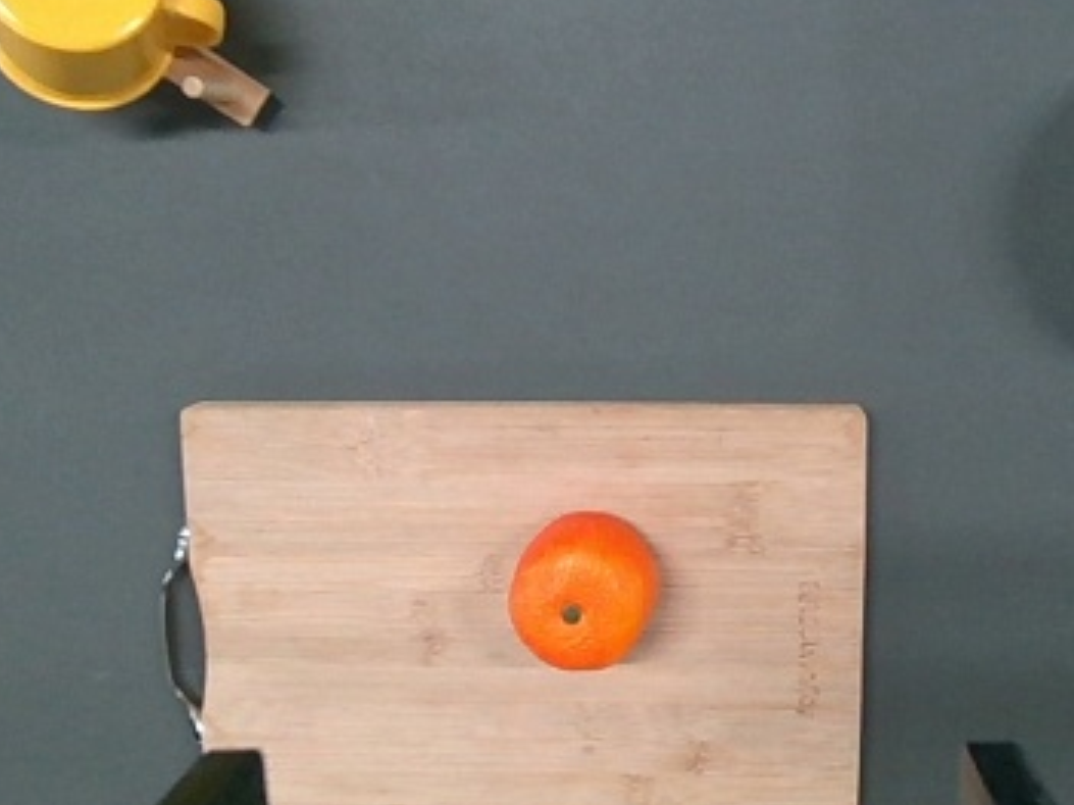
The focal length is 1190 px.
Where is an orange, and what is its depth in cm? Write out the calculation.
Location: (585, 573)
Edges: (547, 663), (619, 518)
Apparent span = sqrt((619 - 547)^2 + (663 - 518)^2) = 162 px
Physical span: about 7.4 cm
Distance = focal length * physical span / apparent span = 1190 * 7.4 / 162 = 54.4 cm
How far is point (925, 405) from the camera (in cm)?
57.2
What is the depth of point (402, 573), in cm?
58.0
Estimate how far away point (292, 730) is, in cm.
59.4
